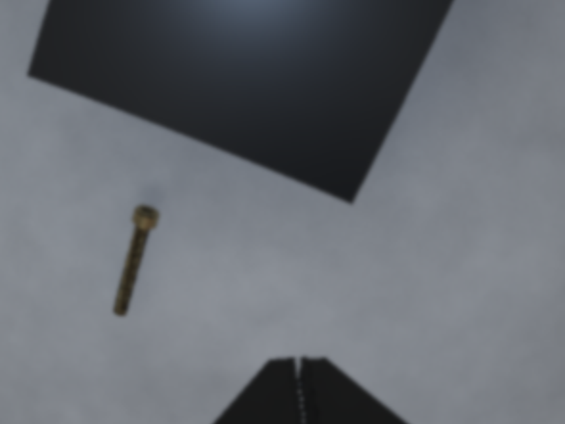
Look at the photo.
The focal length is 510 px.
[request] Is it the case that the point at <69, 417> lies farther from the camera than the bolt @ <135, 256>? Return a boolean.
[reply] true
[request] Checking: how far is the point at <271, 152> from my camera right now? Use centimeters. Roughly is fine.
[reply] 11
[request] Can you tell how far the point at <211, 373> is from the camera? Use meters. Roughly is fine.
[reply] 0.17
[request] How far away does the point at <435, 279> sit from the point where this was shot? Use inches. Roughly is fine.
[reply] 6
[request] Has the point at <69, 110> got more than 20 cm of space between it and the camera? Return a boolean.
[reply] false
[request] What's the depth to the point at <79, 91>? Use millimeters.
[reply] 102
